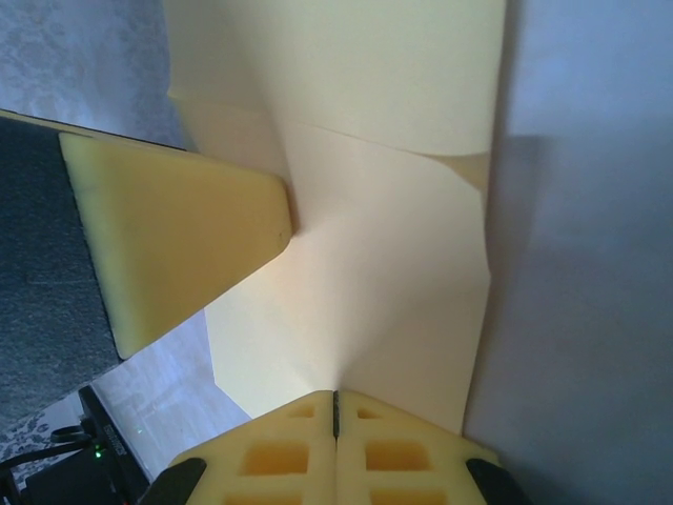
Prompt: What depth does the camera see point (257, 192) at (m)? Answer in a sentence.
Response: From the lens, point (257, 192) is about 0.08 m away.

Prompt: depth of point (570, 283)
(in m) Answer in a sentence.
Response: Judging by eye, point (570, 283) is 0.05 m from the camera.

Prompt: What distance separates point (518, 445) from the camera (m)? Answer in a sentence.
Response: The camera's distance to point (518, 445) comes out to 0.06 m.

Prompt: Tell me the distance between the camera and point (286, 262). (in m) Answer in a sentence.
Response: Measured from the camera, point (286, 262) is 0.10 m away.

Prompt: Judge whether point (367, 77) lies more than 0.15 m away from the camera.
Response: Nope

